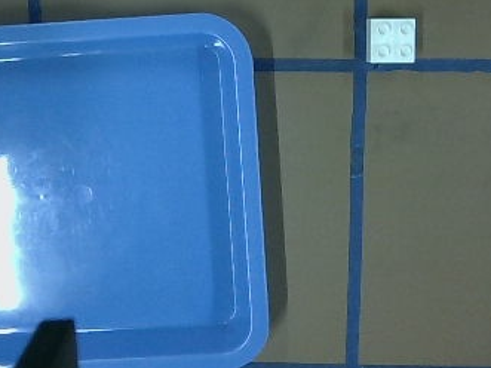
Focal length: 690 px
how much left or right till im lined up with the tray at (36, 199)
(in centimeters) 16.5 cm to the left
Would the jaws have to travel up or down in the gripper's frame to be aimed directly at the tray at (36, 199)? Down
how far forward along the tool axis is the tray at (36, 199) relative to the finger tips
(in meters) Approximately 0.371 m
